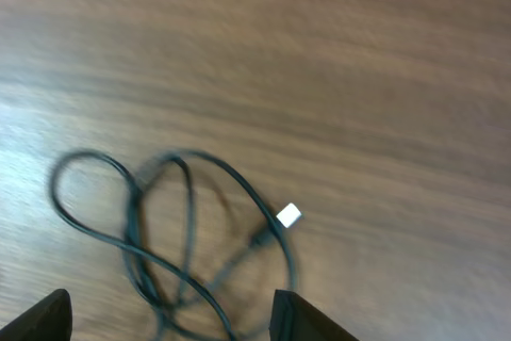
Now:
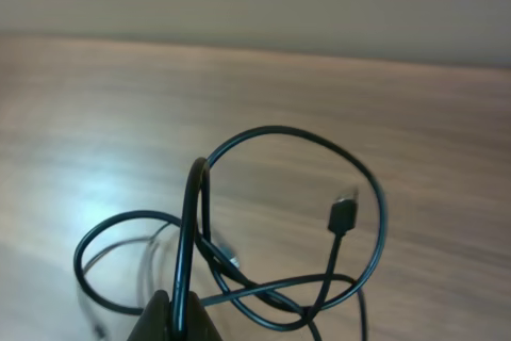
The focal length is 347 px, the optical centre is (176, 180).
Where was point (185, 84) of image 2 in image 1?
out of view
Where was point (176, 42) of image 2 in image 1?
out of view
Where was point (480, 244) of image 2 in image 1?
out of view
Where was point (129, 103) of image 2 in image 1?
out of view
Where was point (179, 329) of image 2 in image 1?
on the gripper
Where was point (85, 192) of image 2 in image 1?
out of view
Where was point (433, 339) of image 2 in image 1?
out of view
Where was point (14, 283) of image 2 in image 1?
out of view
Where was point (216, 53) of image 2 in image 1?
out of view
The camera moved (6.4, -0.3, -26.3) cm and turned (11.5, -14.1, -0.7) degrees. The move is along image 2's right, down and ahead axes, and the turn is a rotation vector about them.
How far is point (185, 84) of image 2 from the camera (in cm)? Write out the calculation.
Same point in image 1: out of view, so can't triangulate
Estimated depth ≈ 52.5 cm
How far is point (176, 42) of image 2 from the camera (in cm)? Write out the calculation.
Same point in image 1: out of view, so can't triangulate
Estimated depth ≈ 56.4 cm
